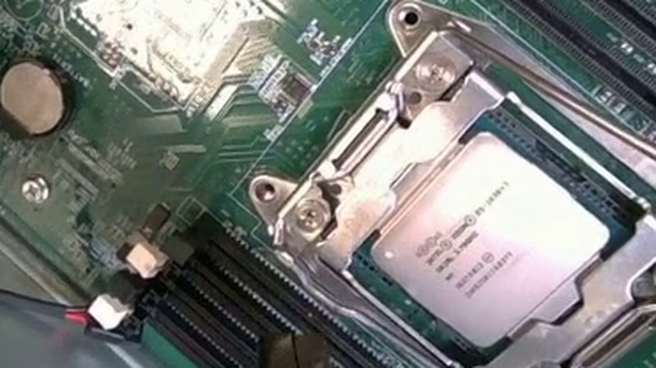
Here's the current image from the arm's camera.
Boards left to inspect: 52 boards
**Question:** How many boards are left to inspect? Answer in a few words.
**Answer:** 52 boards

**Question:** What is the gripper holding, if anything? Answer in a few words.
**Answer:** nothing visible

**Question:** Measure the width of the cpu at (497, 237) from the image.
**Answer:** approximately 4.3 centimetres

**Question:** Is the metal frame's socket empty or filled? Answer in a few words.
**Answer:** filled

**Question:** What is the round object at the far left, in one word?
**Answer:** battery

